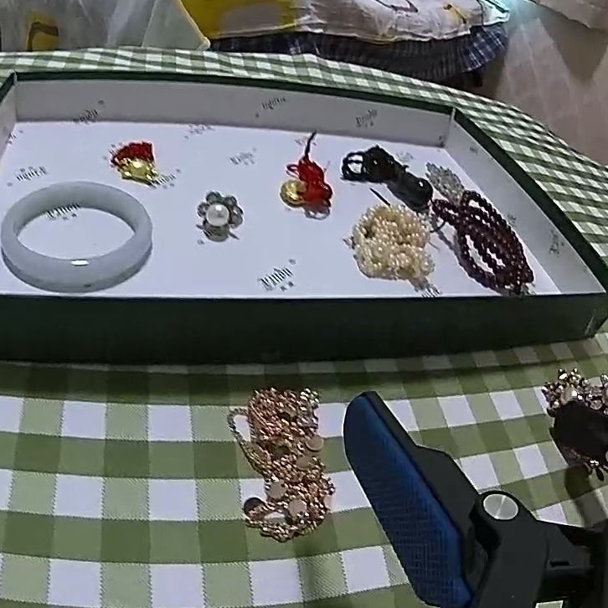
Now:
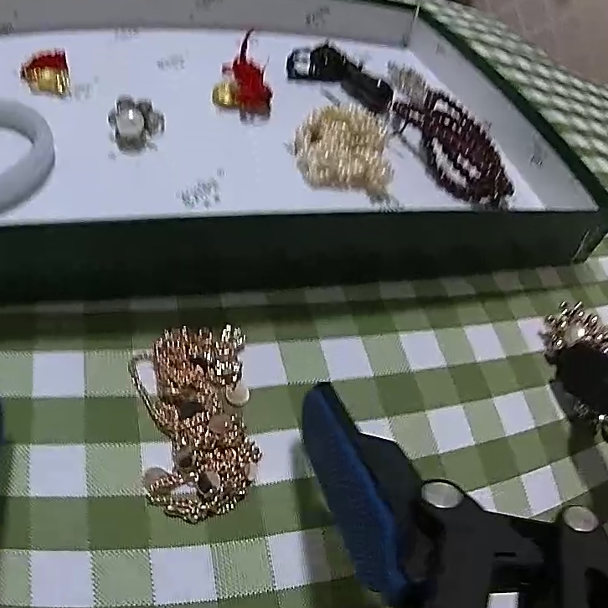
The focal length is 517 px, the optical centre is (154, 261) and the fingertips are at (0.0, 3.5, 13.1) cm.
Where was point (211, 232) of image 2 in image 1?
[289, 312]
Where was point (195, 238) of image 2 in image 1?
[276, 316]
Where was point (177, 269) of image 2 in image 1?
[263, 341]
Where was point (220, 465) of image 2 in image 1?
[305, 495]
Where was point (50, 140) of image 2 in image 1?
[149, 225]
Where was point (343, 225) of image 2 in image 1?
[394, 308]
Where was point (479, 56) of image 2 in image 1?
[506, 154]
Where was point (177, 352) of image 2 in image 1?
[268, 408]
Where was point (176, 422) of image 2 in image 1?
[269, 462]
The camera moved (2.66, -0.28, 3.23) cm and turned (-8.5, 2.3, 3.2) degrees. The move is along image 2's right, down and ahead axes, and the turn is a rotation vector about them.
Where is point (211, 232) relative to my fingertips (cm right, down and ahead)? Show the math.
Match in image 1: (289, 312)
Lens distortion: too large to triangulate
Depth: about 13.3 cm
Right of the camera = (x - centre x) * depth / focal length = (211 - 154) * 13.3 / 517 = 1.5 cm
Down from the camera = (y - centre y) * depth / focal length = (232 - 261) * 13.3 / 517 = -0.7 cm
Offset = (right, down, depth) - fingertips = (1.5, -0.7, 13.3) - (0.0, 3.5, 13.1) = (1.5, -4.2, 0.2) cm
Between the fingers? no
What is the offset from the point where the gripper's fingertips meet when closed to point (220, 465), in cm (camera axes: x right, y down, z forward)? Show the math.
Match in image 1: (305, 495)
Lens distortion: too large to triangulate
Depth: about 11.8 cm
Right of the camera: about 1.6 cm
Down from the camera: about 4.9 cm
Offset = (right, down, depth) - fingertips = (1.6, 4.9, 11.8) - (0.0, 3.5, 13.1) = (1.6, 1.4, -1.3) cm
Between the fingers? maybe
